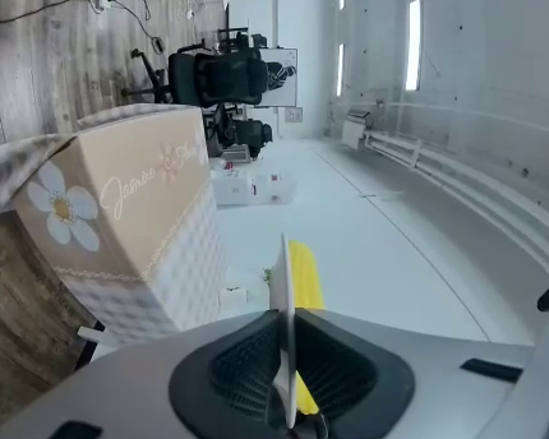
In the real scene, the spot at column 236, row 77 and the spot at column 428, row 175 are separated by 2.21 m, point to point.
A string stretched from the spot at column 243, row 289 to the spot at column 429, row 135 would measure 3.44 m.
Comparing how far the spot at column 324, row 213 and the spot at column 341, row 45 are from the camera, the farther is the spot at column 341, row 45.
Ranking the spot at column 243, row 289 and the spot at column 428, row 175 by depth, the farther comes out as the spot at column 428, row 175.
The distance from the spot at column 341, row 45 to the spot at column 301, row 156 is 2.98 m.
